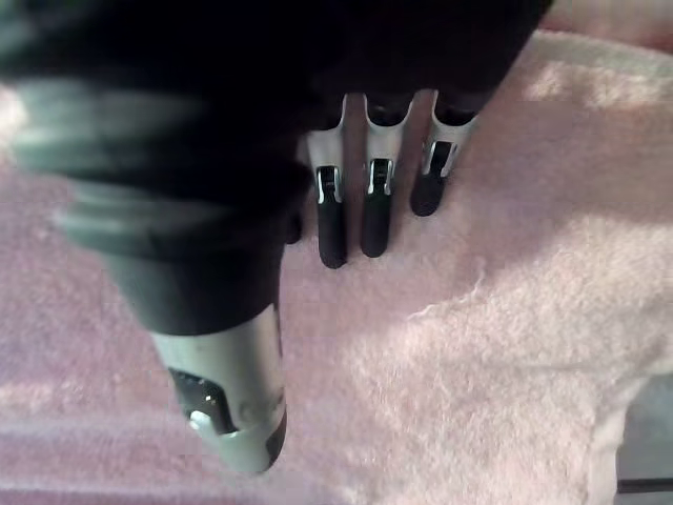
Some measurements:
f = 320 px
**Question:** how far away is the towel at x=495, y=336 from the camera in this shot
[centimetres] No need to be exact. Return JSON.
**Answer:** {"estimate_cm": 15}

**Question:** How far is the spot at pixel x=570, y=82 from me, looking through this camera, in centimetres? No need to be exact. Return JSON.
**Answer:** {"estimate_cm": 12}

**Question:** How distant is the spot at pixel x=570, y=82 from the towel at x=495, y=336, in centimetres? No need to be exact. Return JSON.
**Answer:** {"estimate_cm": 11}

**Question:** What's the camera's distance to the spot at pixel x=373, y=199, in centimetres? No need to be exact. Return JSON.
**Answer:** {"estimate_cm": 14}

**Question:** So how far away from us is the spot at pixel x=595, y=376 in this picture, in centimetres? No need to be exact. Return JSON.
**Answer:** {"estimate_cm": 16}

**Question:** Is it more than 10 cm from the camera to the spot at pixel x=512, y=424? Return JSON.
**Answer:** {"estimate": true}

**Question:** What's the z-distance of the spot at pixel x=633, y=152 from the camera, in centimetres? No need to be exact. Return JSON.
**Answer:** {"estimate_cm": 13}

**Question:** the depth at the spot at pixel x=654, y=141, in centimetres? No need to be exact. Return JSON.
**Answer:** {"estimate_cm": 12}

